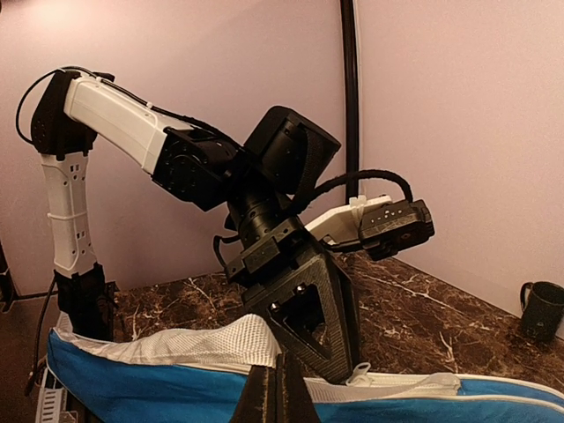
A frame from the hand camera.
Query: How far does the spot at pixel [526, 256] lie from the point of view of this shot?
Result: Roughly 45.7cm from the viewpoint.
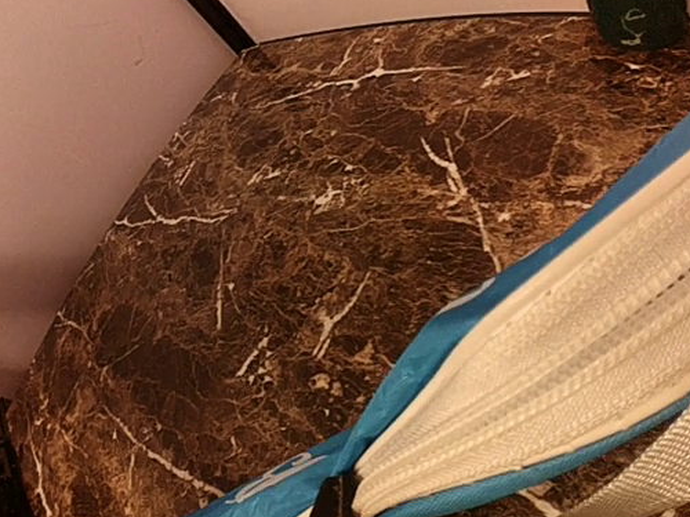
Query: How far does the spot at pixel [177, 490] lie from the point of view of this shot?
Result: Roughly 32.1cm from the viewpoint.
